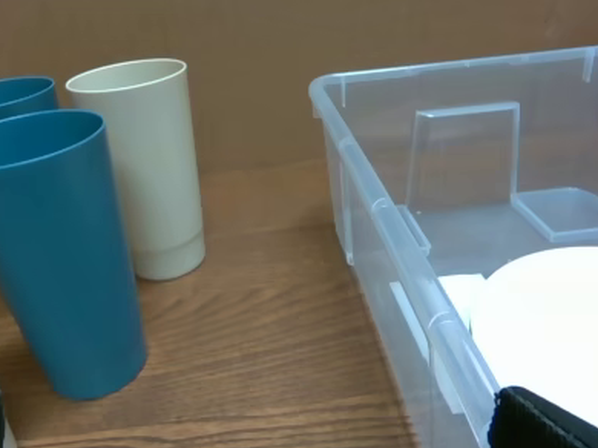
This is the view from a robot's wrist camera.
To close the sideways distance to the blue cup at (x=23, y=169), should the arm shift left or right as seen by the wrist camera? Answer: left
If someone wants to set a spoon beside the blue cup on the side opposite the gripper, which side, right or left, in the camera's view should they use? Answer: left
